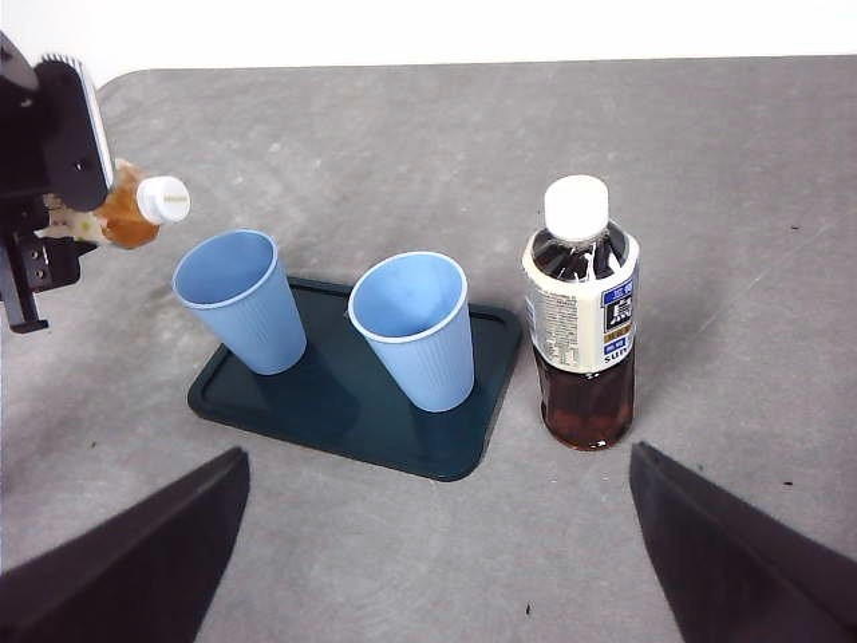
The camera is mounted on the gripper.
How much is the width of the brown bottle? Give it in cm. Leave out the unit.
5.8

